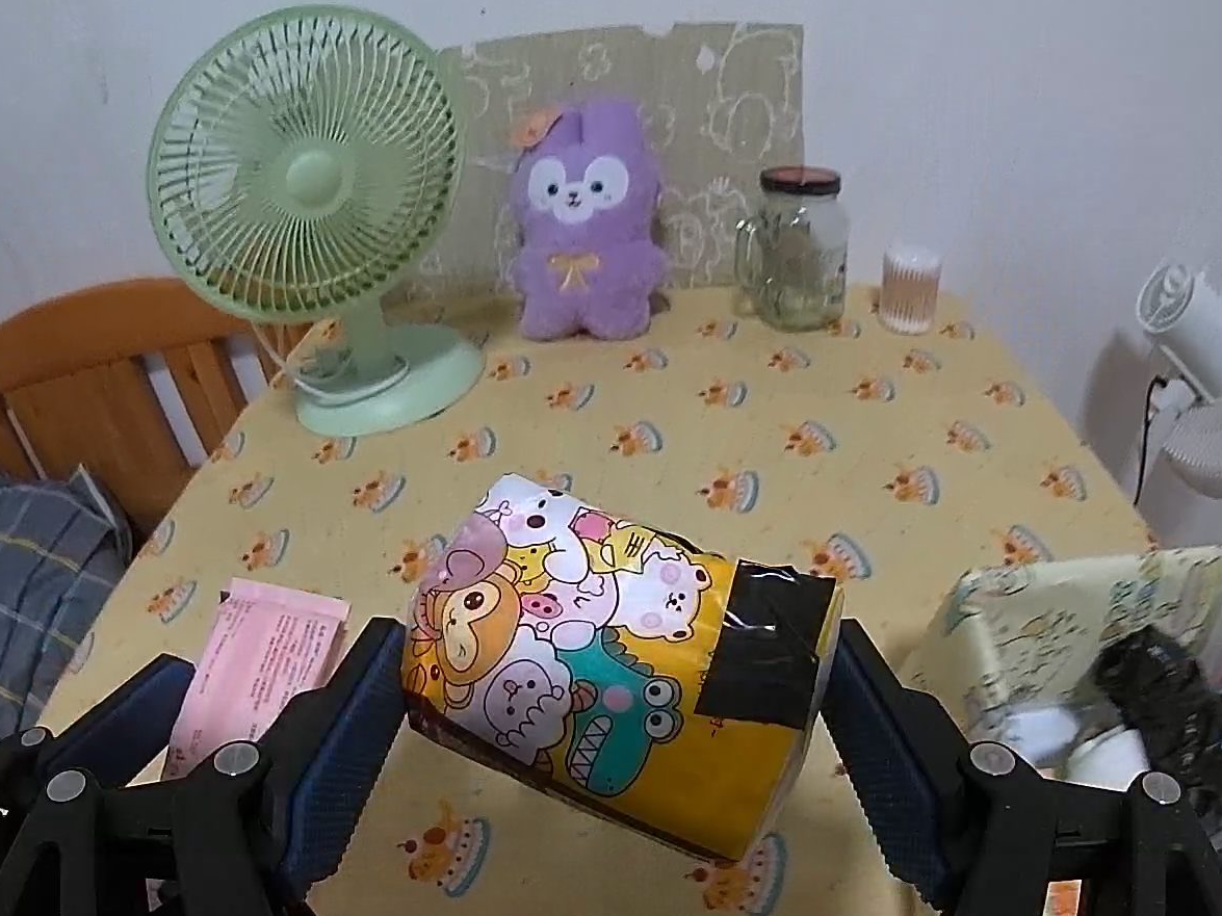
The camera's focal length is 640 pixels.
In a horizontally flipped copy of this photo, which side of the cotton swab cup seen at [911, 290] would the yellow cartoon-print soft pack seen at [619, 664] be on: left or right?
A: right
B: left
A
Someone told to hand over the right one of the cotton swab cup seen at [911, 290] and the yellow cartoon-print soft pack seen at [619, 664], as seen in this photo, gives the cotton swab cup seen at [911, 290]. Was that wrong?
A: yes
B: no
B
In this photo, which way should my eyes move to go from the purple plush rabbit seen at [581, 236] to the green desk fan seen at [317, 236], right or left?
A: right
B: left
B
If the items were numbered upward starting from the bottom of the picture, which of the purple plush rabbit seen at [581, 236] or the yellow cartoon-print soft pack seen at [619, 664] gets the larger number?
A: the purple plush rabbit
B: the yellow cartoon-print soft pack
A
